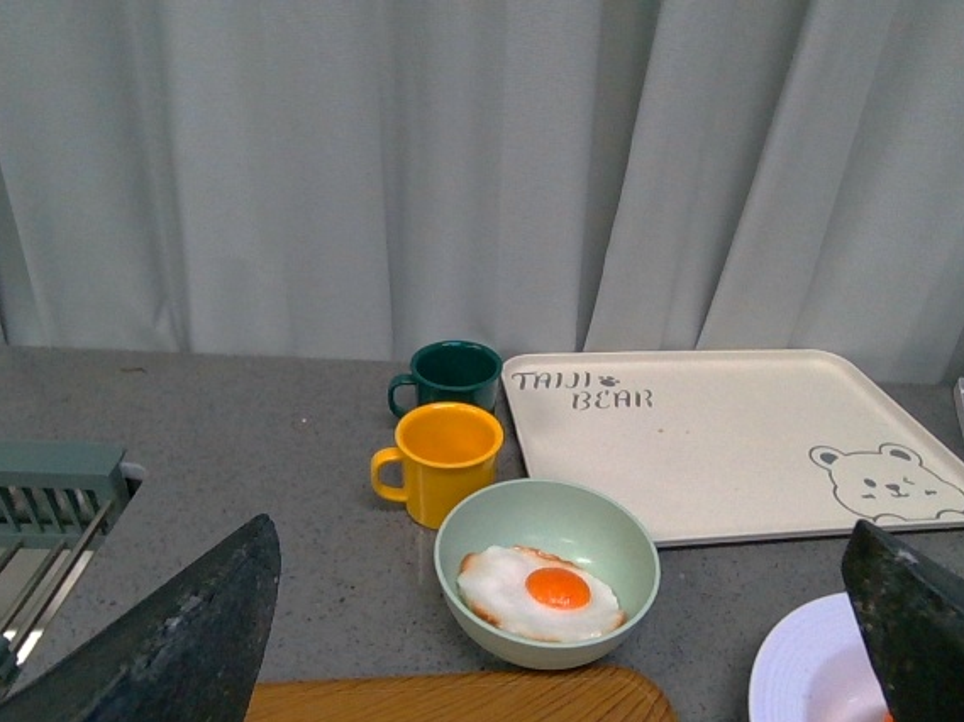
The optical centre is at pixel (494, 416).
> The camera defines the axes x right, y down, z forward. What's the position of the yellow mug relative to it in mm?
(-34, 24, 513)
